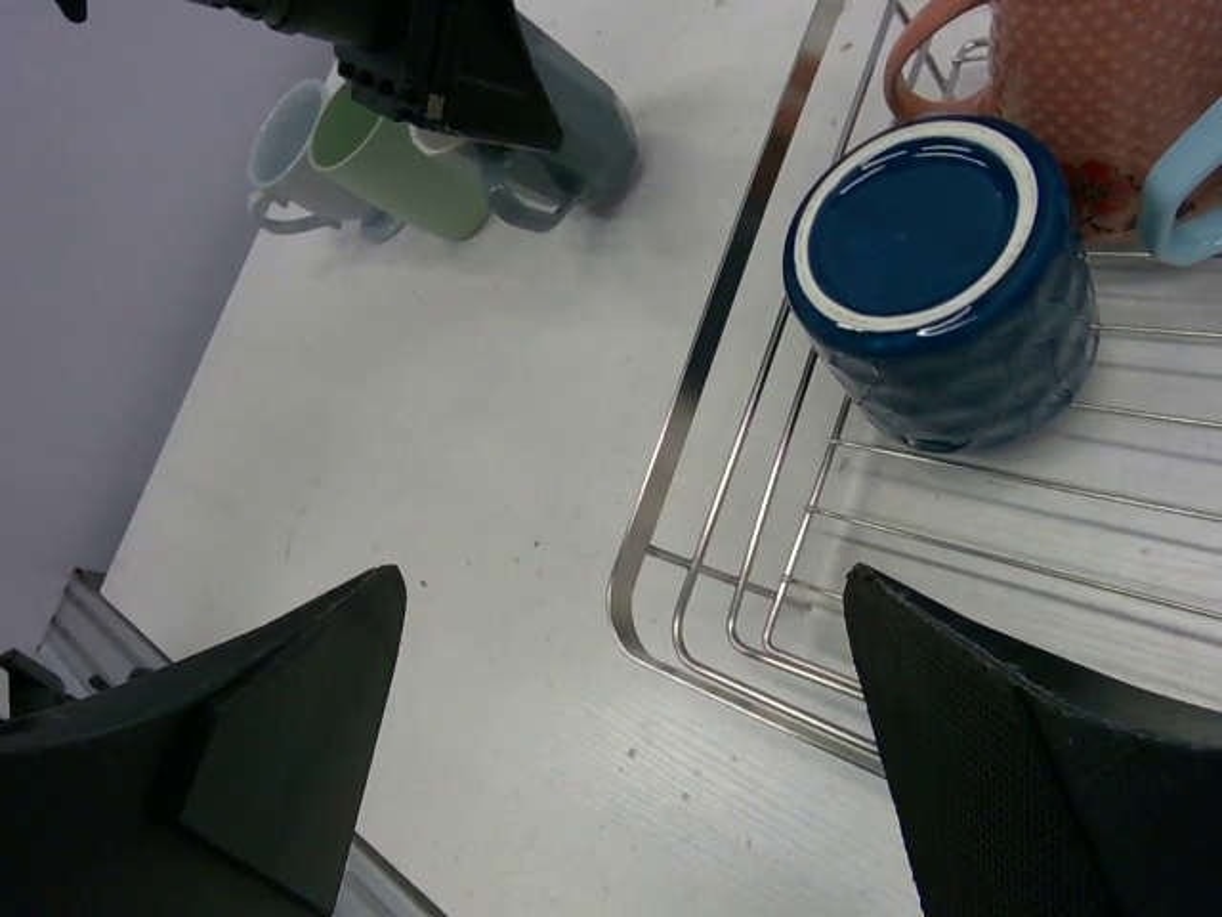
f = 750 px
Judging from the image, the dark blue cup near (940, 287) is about 11.2 cm long.
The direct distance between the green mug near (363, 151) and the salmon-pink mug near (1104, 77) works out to 37.8 cm.
